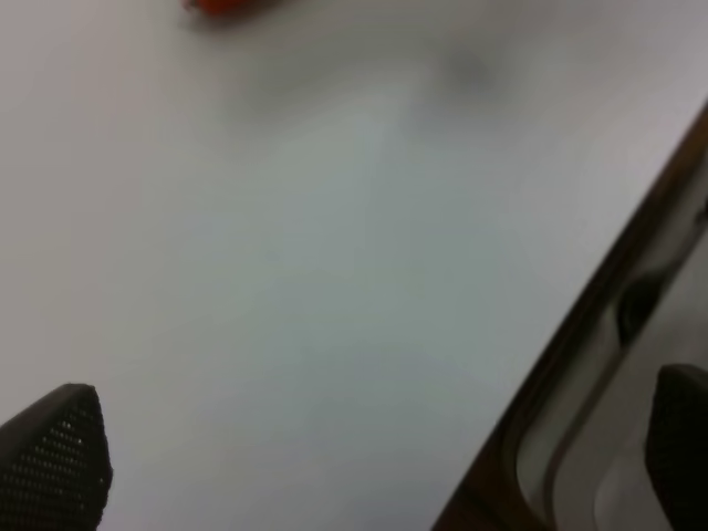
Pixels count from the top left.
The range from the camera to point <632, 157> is 346 mm.
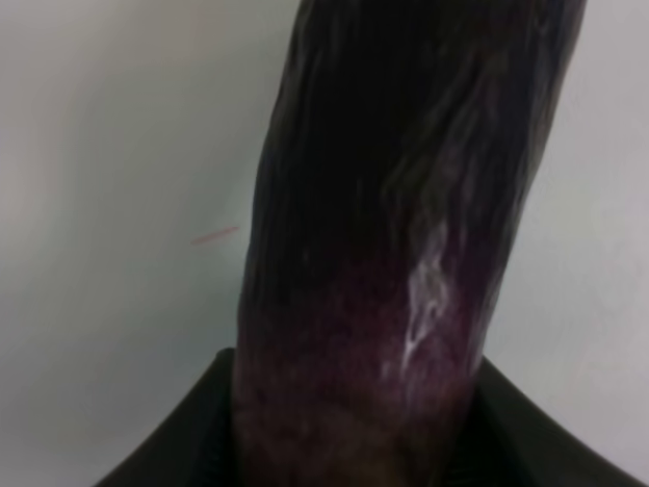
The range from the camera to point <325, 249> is 78 mm.
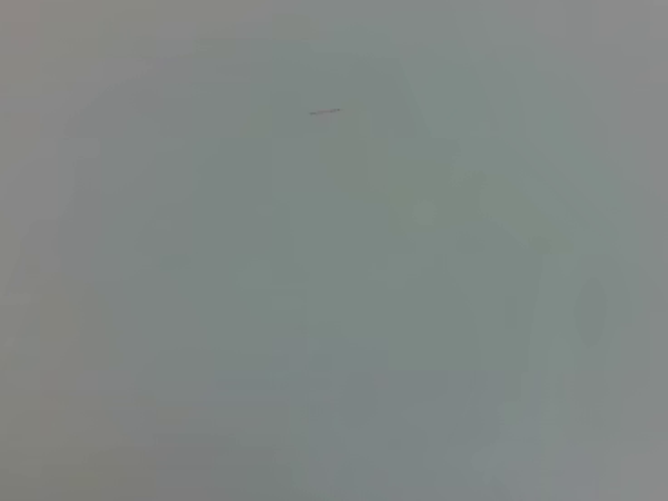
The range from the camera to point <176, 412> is 385 mm.
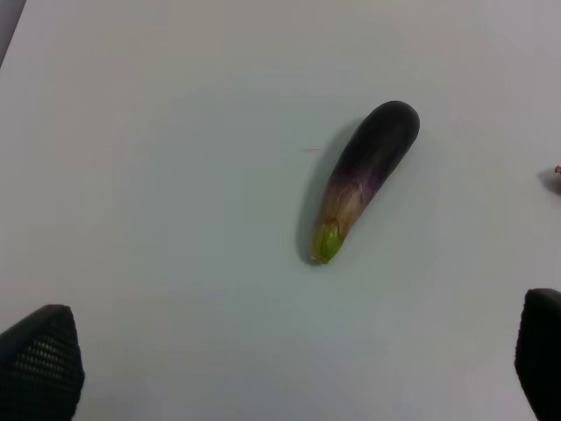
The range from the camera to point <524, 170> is 437 mm.
